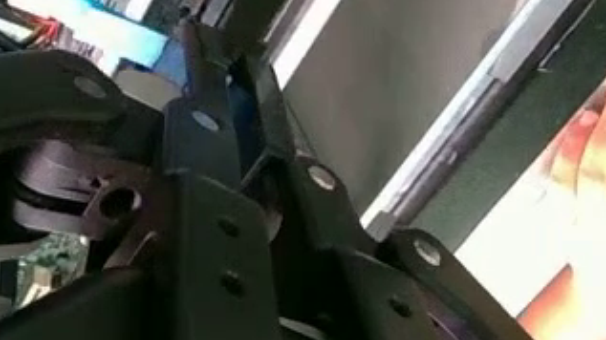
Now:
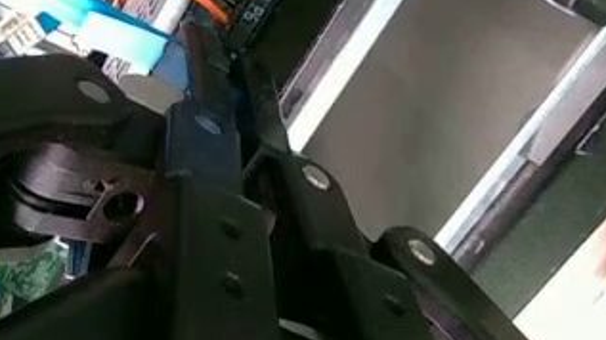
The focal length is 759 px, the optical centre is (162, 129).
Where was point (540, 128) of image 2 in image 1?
[506, 49]
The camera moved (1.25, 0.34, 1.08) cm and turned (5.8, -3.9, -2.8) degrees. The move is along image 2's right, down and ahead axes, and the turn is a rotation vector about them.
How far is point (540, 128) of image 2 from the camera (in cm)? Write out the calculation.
In image 1: (506, 49)
Lens distortion: small
With the camera's turn undone = (506, 49) rotated by (-5.8, 3.9, 2.8) degrees = (570, 143)
Disparity in x = 570 - 540 = 30 px
Pixels from centre = 570 - 162 = 408 px
Depth = (focal length × move right - pixels from centre × move ahead) / disparity = (759 × 1.25 - 408 × 1.08) / 30 = (948.75 - 440.64) / 30 = 508.11 / 30 = 16.9 cm
